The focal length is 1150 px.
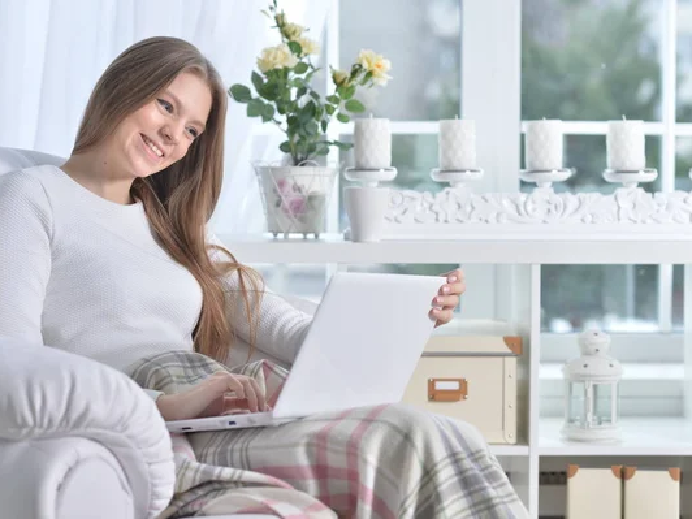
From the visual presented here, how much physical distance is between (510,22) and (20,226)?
5.07 feet

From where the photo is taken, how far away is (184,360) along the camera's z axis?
185cm

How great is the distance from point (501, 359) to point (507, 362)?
2 centimetres

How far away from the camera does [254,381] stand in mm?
1624

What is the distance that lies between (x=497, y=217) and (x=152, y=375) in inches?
43.9

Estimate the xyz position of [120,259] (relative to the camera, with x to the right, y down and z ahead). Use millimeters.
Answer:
(-382, 0, 1950)

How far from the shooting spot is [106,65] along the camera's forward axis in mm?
2679

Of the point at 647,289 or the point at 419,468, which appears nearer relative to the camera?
the point at 419,468

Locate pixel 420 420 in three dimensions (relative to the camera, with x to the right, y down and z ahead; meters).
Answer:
(0.10, 0.21, 1.48)

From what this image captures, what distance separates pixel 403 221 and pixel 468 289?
0.44 metres

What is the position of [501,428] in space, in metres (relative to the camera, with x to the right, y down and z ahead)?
(0.34, 0.37, 2.52)

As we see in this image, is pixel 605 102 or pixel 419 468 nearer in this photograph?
pixel 419 468

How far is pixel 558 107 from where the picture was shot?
2.96 metres

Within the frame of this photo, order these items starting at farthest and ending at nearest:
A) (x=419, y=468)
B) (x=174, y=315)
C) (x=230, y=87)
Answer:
(x=230, y=87) → (x=174, y=315) → (x=419, y=468)

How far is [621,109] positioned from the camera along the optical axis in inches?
116

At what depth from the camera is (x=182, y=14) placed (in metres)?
2.65

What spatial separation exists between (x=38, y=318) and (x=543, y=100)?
1.60 m

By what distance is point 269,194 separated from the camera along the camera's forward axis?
100 inches

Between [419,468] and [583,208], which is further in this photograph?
[583,208]

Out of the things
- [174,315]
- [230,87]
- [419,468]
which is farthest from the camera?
[230,87]

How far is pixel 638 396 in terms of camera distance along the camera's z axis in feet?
9.71

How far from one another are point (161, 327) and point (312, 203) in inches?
26.6

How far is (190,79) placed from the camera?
2.03m
